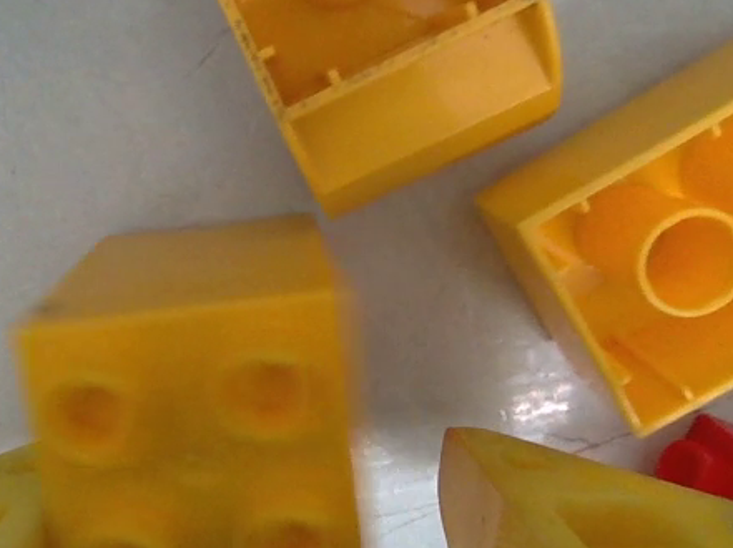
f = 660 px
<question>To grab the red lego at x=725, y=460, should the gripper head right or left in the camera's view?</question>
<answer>right</answer>
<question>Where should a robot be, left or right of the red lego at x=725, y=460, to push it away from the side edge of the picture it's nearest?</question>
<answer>right</answer>
